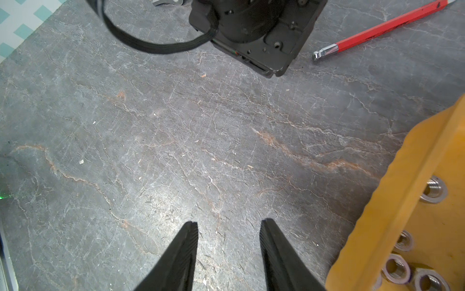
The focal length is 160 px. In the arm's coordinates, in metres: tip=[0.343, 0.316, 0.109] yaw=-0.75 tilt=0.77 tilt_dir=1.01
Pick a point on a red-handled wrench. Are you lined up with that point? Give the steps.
Red-handled wrench: at (382, 29)
Going straight down, the gripper lands at: (244, 216)
Gap right in the image ≈ 0.171 m
Gap up in the image ≈ 0.203 m
Image right, in the arm's axes = (cos(yaw), sin(yaw)) = (cos(-0.75), sin(-0.75)) = (0.732, -0.682)
Image up, in the arm's axes = (-sin(yaw), cos(yaw)) = (0.682, 0.732)
Move = gap right · image right + gap up · image up = 0.171 · (0.732, -0.682) + 0.203 · (0.682, 0.732) = (0.264, 0.032) m
Goal = tip + move = (0.343, 0.316) + (0.264, 0.032) = (0.607, 0.348) m
Distance to move = √(0.264² + 0.032²) = 0.266 m
Lined up (within 0.02 m)? 0.266 ≥ 0.02, so no
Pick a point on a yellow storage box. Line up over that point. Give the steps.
Yellow storage box: at (407, 201)
Going straight down, the gripper lands at: (244, 216)
Gap right in the image ≈ 0.115 m
Gap up in the image ≈ 0.019 m
Image right, in the arm's axes = (cos(yaw), sin(yaw)) = (cos(-0.75), sin(-0.75)) = (0.732, -0.682)
Image up, in the arm's axes = (-sin(yaw), cos(yaw)) = (0.682, 0.732)
Move = gap right · image right + gap up · image up = 0.115 · (0.732, -0.682) + 0.019 · (0.682, 0.732) = (0.097, -0.065) m
Goal = tip + move = (0.343, 0.316) + (0.097, -0.065) = (0.440, 0.251) m
Distance to move = √(0.097² + (-0.065)²) = 0.117 m
Lined up already (within 0.02 m)? 0.117 ≥ 0.02, so no
